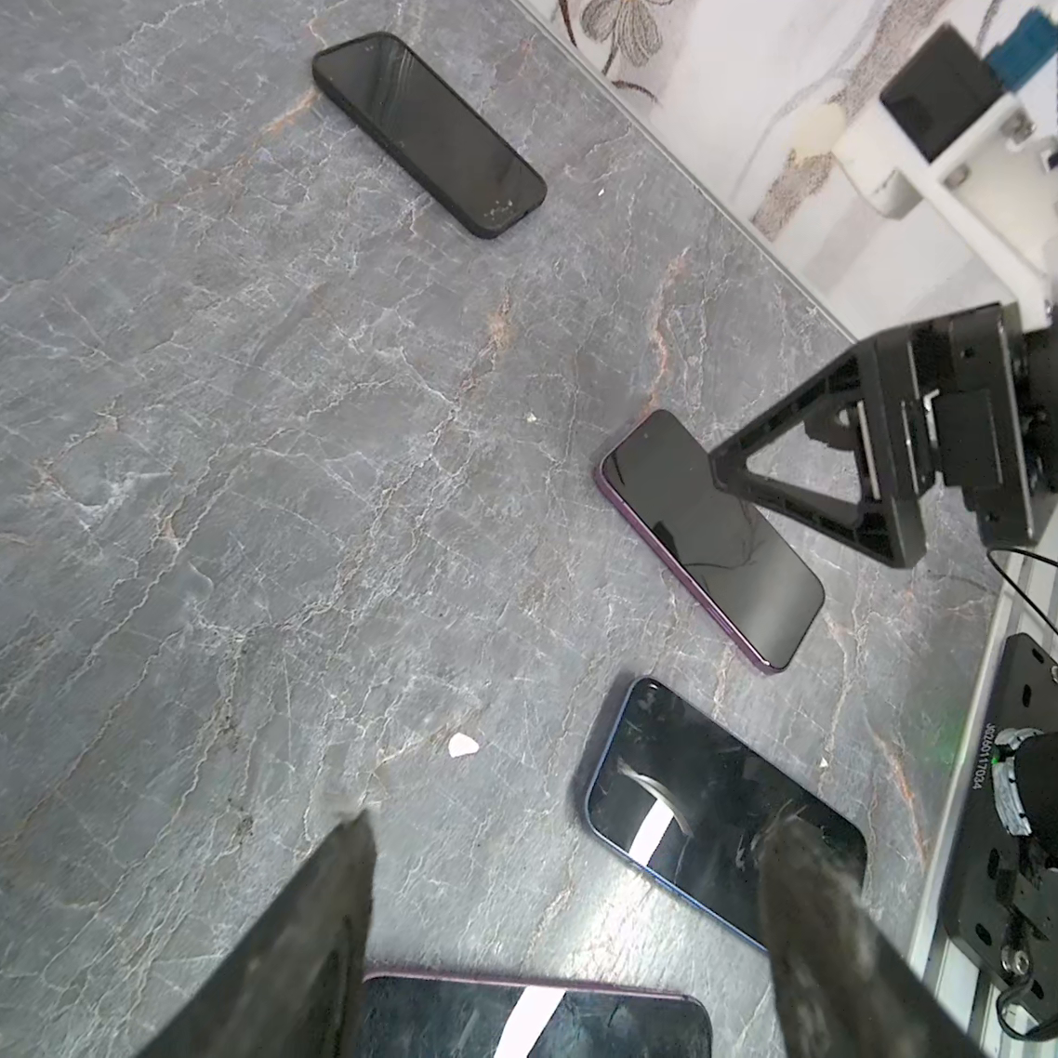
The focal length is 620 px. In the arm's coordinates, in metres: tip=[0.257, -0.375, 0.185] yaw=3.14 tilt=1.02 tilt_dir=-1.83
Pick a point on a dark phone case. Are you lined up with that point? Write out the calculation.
Dark phone case: at (483, 231)
Spot straight below the gripper: (385, 860)
Offset right in the picture ≈ 0.017 m
Offset up in the picture ≈ 0.319 m
Picture right, in the arm's axes = (cos(yaw), sin(yaw)) = (cos(3.14), sin(3.14)) = (-1.000, 0.002)
Picture up, in the arm's axes = (-sin(yaw), cos(yaw)) = (-0.002, -1.000)
Move = offset right × picture right + offset up × picture up = 0.017 × (-1.000, 0.002) + 0.319 × (-0.002, -1.000) = (-0.018, -0.319) m
Goal = tip + move = (0.257, -0.375) + (-0.018, -0.319) = (0.239, -0.694) m
Length of the move = √((-0.018)² + (-0.319)²) = 0.320 m
Lined up (within 0.02 m)? 0.320 ≥ 0.02, so no
